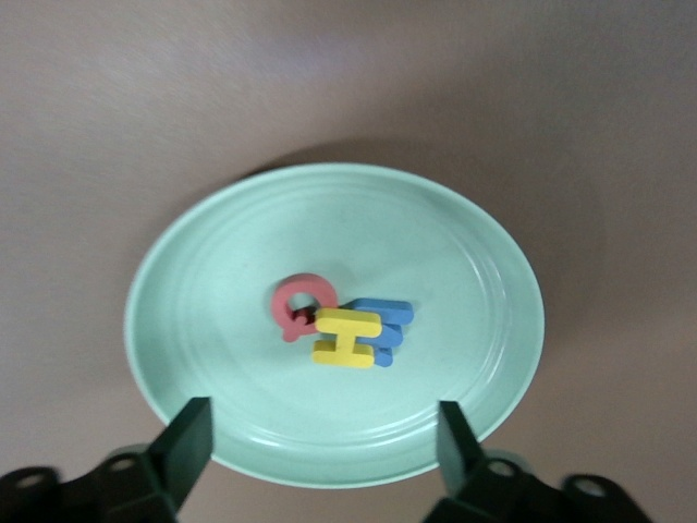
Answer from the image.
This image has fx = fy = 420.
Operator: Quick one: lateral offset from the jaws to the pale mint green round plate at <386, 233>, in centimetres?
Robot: right: 2.6 centimetres
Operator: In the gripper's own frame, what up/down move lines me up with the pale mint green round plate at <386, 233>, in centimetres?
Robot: up: 7.4 centimetres
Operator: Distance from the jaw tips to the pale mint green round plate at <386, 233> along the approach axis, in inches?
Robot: 1.5 inches
